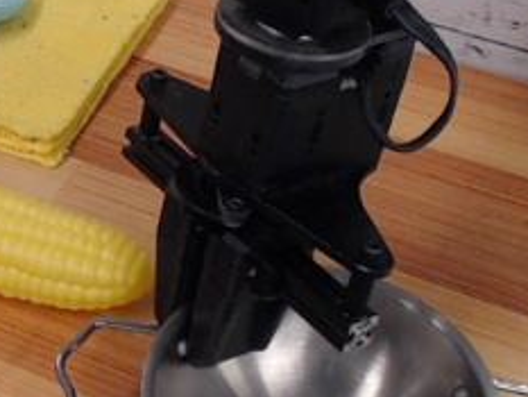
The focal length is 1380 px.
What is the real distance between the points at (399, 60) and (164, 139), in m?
0.080
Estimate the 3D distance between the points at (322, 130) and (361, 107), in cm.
1.3
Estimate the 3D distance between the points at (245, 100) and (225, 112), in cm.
1.0
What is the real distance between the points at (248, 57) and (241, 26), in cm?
0.9
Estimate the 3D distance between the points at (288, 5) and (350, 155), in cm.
5.6
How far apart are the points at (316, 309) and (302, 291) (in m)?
0.006
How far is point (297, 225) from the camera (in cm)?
35.7
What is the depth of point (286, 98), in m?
0.348
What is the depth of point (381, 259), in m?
0.349
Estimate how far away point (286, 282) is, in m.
0.372
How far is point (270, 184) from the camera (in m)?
0.364
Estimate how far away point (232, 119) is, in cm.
36.6
